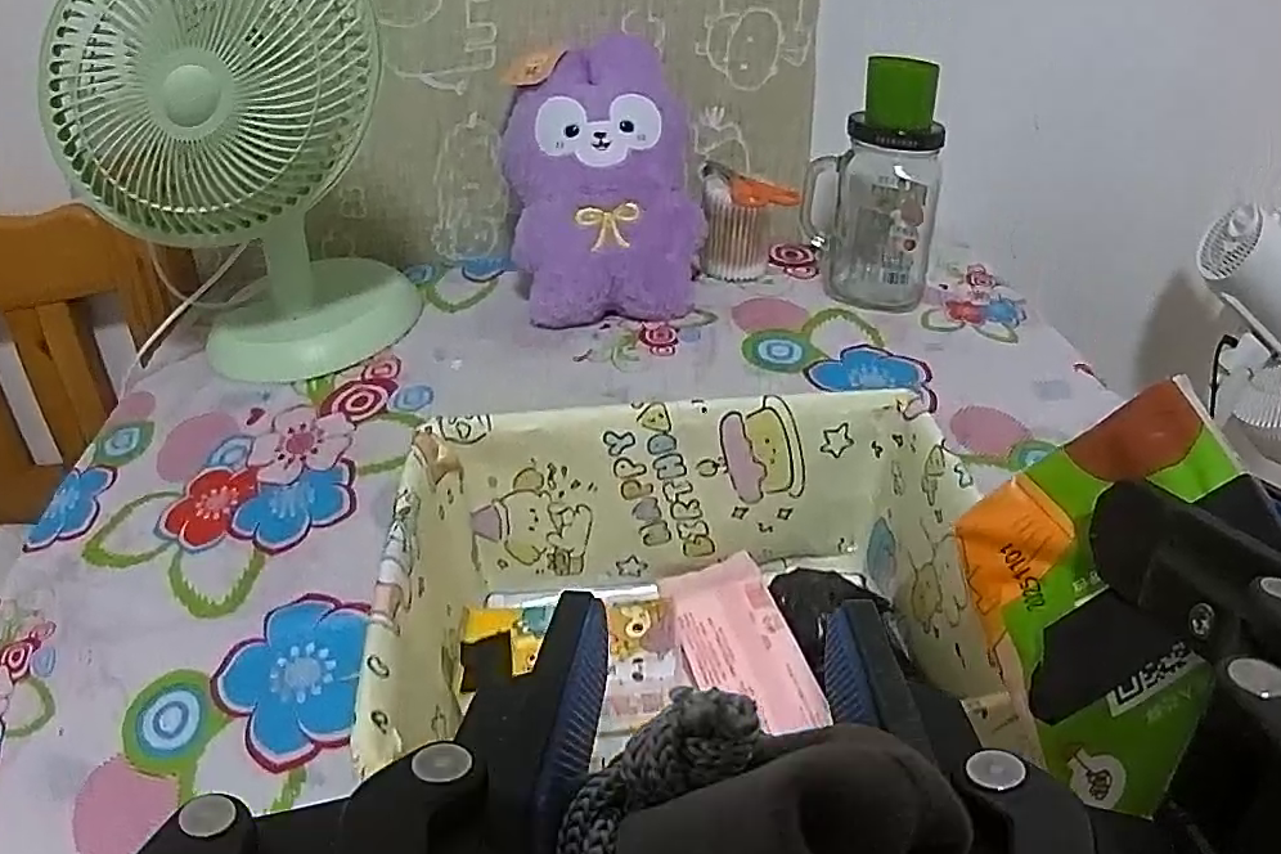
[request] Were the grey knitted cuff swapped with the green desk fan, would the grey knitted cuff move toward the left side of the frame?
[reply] yes
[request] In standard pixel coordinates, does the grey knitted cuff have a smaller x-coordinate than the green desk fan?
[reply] no
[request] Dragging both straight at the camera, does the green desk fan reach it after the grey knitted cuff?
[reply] yes
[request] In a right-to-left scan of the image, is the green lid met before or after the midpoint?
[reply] before
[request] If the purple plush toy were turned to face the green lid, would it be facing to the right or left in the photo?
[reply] right
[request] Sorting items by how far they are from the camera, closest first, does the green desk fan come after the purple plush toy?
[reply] no
